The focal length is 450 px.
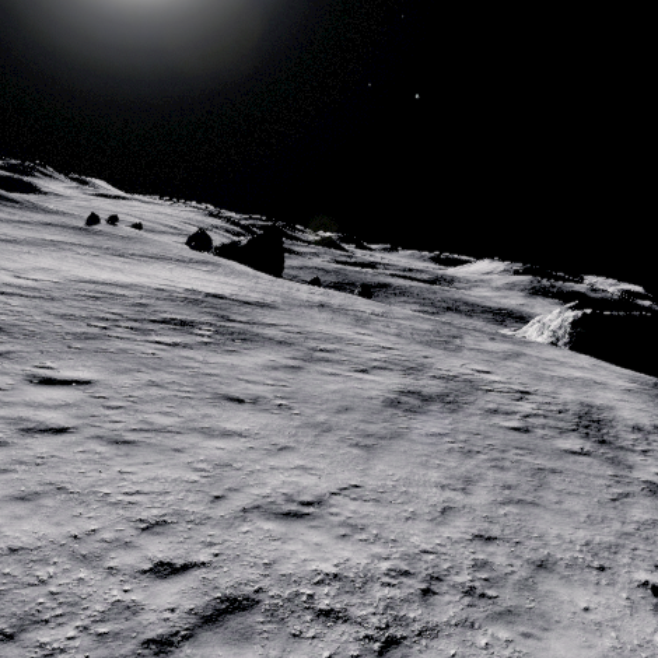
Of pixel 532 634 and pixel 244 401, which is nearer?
pixel 532 634

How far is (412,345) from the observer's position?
1107 inches

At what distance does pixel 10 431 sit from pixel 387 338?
70.7ft

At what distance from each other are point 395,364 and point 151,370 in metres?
11.6

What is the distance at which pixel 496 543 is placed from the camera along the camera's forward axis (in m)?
8.80

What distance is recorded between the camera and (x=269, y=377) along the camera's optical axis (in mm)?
16821

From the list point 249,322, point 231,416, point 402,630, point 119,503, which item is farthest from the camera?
point 249,322

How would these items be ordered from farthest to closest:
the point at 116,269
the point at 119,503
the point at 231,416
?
the point at 116,269
the point at 231,416
the point at 119,503

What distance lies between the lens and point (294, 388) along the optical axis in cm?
1612

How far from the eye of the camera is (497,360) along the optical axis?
28.3 m

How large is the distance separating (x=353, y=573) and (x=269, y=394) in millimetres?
8279

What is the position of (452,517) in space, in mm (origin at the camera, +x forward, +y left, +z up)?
(9519, -2690, -4040)

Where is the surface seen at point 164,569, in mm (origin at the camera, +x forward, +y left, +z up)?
(6854, 2341, -3476)

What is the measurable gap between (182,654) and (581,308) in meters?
56.6

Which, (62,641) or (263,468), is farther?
(263,468)

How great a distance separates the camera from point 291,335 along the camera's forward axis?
24.3 metres

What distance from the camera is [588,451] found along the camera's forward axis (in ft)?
50.0

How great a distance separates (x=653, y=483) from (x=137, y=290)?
26948 mm

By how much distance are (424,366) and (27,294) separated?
1915 cm

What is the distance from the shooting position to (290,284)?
45.8 meters

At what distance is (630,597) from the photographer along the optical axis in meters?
7.83

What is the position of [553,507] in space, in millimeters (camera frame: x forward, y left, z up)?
(10725, -5577, -4417)

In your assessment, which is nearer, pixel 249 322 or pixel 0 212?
pixel 249 322
